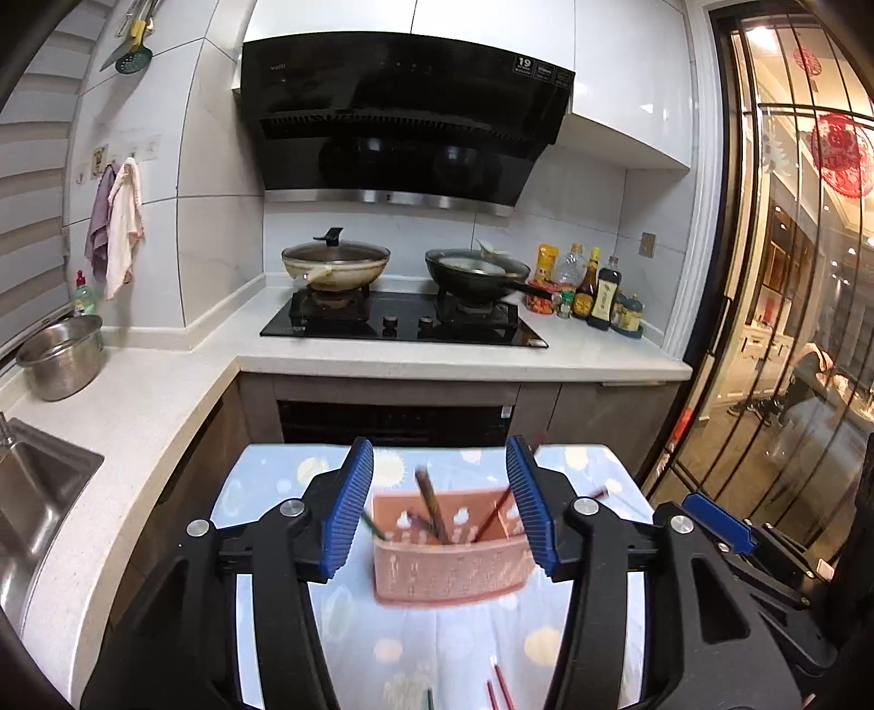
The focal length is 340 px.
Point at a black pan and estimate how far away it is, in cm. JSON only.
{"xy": [478, 277], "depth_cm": 87.5}
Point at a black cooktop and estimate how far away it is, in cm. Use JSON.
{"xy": [359, 314], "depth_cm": 92.2}
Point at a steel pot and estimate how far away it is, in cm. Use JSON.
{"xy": [335, 265], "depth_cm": 80.2}
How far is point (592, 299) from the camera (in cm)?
112.2
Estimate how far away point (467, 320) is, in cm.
97.1
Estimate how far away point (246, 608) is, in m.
0.247
